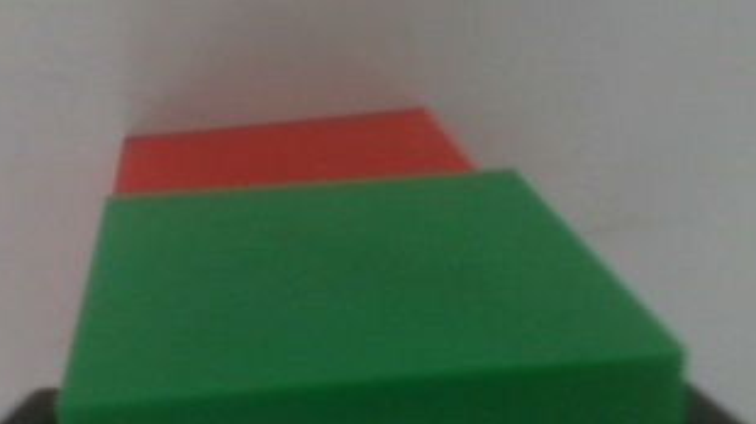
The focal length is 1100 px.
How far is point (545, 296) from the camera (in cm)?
12.3
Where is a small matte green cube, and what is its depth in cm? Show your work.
Location: (371, 403)
Edge pixels: (62, 395), (681, 395)
Span in pixels = 681 - 62 = 619 px
Physical span: about 5.7 cm
Depth = focal length * physical span / span in pixels = 1100 * 5.7 / 619 = 10.1 cm
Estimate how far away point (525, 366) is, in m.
0.103
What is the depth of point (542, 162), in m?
0.186
